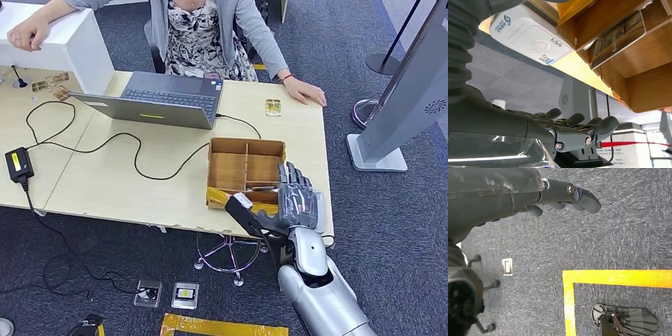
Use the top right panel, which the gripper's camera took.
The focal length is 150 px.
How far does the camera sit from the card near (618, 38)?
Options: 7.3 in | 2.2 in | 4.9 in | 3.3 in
4.9 in
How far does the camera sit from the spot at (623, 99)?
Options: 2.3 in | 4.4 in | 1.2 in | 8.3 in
8.3 in
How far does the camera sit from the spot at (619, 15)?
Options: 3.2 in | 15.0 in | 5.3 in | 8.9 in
5.3 in
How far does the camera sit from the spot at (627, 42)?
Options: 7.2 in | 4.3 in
4.3 in
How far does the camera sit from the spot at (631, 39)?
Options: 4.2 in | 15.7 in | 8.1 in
4.2 in
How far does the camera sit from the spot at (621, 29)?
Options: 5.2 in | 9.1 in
5.2 in
